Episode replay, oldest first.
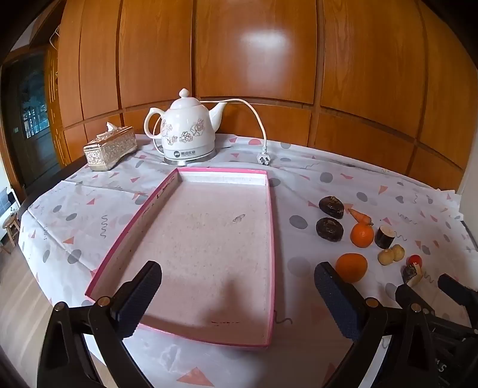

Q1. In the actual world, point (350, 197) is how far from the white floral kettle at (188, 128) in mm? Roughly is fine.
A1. 407 mm

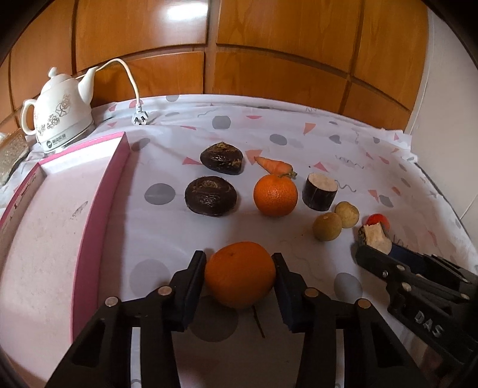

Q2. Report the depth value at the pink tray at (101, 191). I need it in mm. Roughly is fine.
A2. 124 mm

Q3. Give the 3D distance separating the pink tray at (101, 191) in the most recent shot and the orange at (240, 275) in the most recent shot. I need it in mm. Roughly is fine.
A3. 130 mm

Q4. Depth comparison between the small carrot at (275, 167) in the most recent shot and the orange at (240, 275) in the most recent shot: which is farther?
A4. the small carrot

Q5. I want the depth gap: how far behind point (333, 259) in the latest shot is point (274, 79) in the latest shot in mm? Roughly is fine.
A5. 233 mm

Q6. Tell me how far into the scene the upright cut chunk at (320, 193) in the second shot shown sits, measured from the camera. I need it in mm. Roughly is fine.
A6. 167 mm

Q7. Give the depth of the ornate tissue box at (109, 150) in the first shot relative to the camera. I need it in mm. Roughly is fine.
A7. 448 mm

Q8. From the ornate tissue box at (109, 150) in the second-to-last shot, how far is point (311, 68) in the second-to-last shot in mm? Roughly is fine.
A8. 644 mm

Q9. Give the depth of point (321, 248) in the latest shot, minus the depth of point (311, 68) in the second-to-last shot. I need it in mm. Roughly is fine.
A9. -228 mm

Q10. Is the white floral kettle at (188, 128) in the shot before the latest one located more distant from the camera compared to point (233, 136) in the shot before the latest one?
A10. no

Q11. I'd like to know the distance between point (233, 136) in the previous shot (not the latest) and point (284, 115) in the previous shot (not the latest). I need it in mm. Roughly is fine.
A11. 168 mm

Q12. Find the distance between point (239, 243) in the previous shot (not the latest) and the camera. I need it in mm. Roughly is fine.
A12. 237 mm

